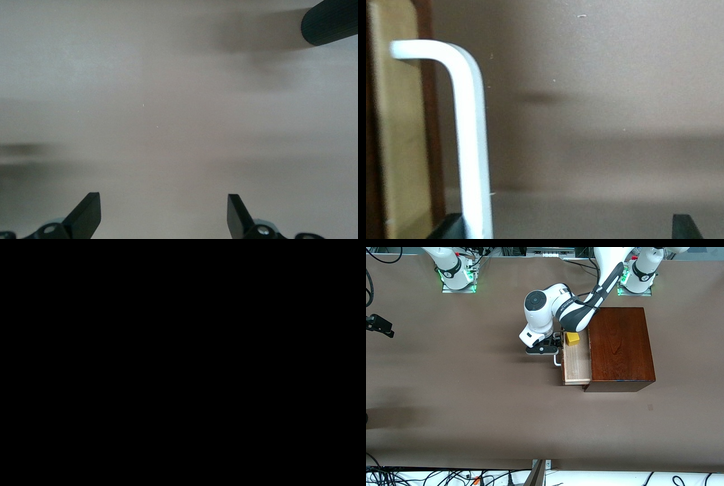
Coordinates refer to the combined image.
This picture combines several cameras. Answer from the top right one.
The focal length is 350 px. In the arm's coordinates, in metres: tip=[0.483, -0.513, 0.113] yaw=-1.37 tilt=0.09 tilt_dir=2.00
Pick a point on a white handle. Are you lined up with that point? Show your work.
White handle: at (473, 141)
Spot straight below the gripper: (592, 150)
Gap right in the picture ~ -0.037 m
Gap up in the picture ~ 0.044 m
Picture right, in the arm's axes = (cos(yaw), sin(yaw)) = (cos(-1.37), sin(-1.37)) = (0.199, -0.980)
Picture up, in the arm's axes = (-sin(yaw), cos(yaw)) = (0.980, 0.199)
Move = gap right * picture right + gap up * picture up = -0.037 * (0.199, -0.980) + 0.044 * (0.980, 0.199) = (0.036, 0.045) m
Goal = tip + move = (0.483, -0.513) + (0.036, 0.045) = (0.519, -0.468) m
Length of the move = sqrt(0.036**2 + 0.045**2) = 0.058 m
Lined up (within 0.02 m)? 0.058 >= 0.02, so no
